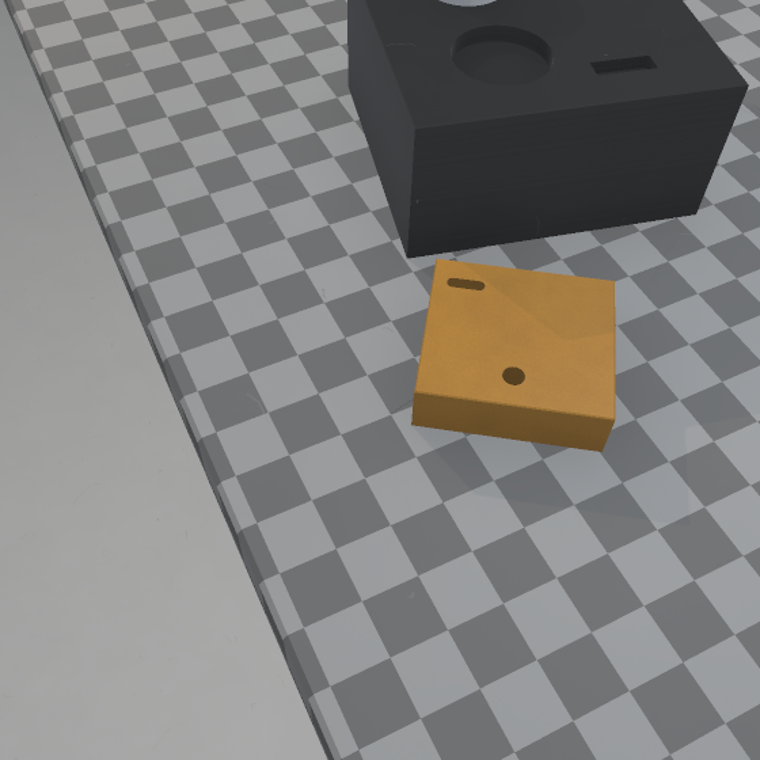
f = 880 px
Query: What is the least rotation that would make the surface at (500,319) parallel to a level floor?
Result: 0°
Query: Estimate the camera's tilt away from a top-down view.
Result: 37°
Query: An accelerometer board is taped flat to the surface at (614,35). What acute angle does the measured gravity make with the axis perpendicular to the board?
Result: 0°
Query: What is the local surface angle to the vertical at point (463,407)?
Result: 0°
